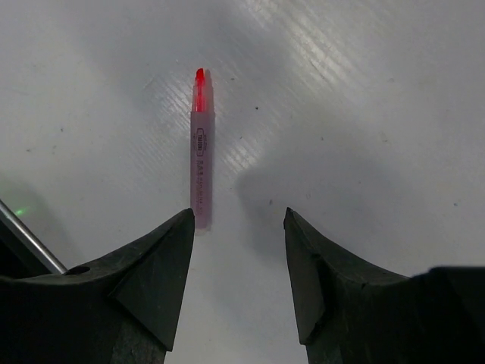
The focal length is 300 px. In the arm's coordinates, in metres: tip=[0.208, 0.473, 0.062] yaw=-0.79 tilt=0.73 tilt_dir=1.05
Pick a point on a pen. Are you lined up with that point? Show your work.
Pen: pixel (201, 115)
Spot straight below the gripper: (257, 197)
Error right in the image ≈ -0.034 m
Error up in the image ≈ 0.052 m
Image right, in the arm's axes = (cos(yaw), sin(yaw)) = (cos(-0.79), sin(-0.79)) = (0.704, -0.710)
Image up, in the arm's axes = (-sin(yaw), cos(yaw)) = (0.710, 0.704)
Move = error right × image right + error up × image up = -0.034 × (0.704, -0.710) + 0.052 × (0.710, 0.704) = (0.013, 0.061) m
Target = tip + move = (0.208, 0.473) + (0.013, 0.061) = (0.221, 0.534) m
Length of the move = √(0.013² + 0.061²) = 0.062 m
Lined up (within 0.02 m)? 0.062 ≥ 0.02, so no
